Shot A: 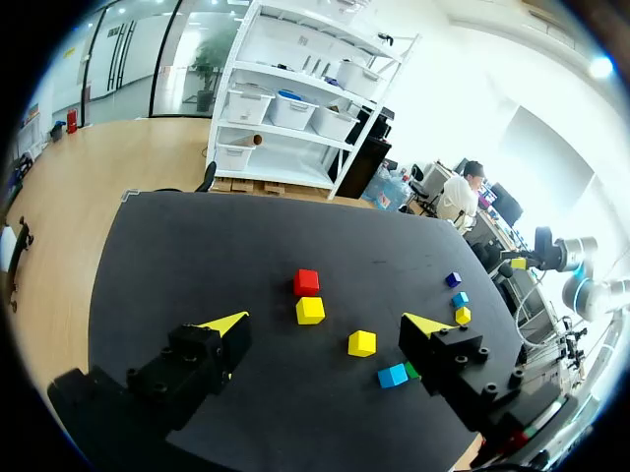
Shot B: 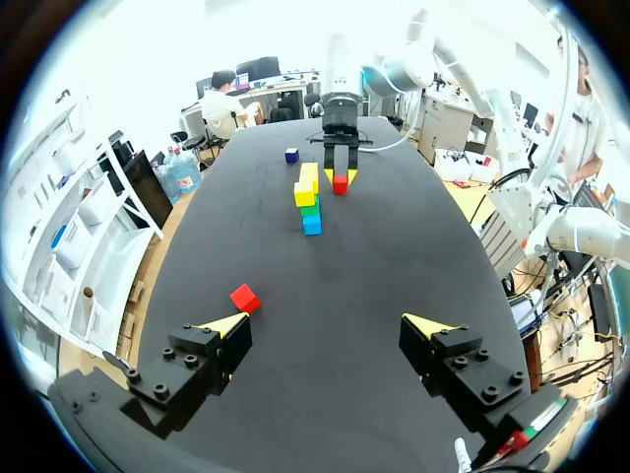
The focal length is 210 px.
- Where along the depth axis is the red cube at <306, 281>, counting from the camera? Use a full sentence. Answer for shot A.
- The camera's distance to the red cube at <306, 281> comes out to 29.9 centimeters.
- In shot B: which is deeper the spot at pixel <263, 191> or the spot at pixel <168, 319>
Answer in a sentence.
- Out of the spot at pixel <263, 191> and the spot at pixel <168, 319>, the one further from the camera is the spot at pixel <263, 191>.
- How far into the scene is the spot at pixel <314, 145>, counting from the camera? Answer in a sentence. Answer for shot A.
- The picture puts the spot at pixel <314, 145> at a depth of 195.7 centimeters.
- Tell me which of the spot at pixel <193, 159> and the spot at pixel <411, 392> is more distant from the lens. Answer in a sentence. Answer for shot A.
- Of the spot at pixel <193, 159> and the spot at pixel <411, 392>, the one farther from the camera is the spot at pixel <193, 159>.
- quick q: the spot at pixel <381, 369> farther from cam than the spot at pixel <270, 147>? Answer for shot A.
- No.
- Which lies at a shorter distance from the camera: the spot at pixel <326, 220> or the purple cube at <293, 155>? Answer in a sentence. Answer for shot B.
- Of the two, the spot at pixel <326, 220> and the purple cube at <293, 155>, the one nearest the camera is the spot at pixel <326, 220>.
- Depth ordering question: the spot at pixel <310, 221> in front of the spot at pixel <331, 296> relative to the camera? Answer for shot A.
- No.
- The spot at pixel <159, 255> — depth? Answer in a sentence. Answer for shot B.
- The camera sees the spot at pixel <159, 255> at a depth of 133.1 centimeters.
